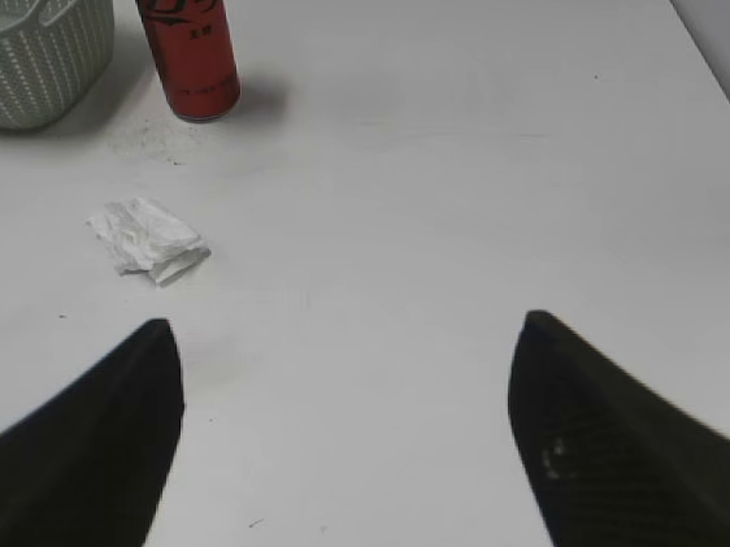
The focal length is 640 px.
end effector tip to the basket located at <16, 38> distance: 36.2 centimetres
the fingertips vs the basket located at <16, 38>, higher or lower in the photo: lower
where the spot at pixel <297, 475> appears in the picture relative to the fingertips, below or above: below
